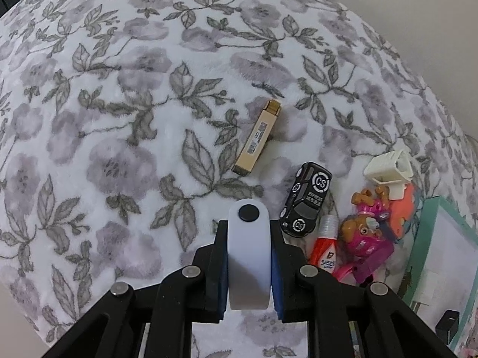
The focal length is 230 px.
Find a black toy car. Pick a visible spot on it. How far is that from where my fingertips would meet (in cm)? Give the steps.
Where the fingertips would meet: pixel (245, 228), depth ≈ 13.1 cm
Black toy car: pixel (298, 216), depth ≈ 20.4 cm
Forward = object depth - fingertip depth = 20.4 - 13.1 = 7.3 cm
Right of the fingertips ≈ 4.8 cm
Down from the fingertips ≈ 0.9 cm
Total distance = √(forward² + right² + down²) = √(7.3² + 4.8² + 0.9²) = 8.8 cm
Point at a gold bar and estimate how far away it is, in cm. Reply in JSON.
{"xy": [252, 149], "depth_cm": 21.0}
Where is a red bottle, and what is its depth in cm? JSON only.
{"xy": [323, 255], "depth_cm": 19.8}
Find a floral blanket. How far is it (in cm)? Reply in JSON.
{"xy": [107, 108], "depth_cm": 20.9}
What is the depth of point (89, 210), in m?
0.18
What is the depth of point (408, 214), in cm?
22.8
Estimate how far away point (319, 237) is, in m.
0.21
